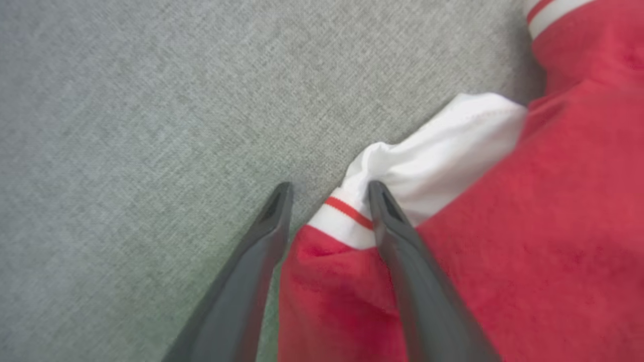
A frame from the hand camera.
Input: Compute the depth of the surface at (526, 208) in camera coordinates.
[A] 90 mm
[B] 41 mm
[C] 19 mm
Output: [A]
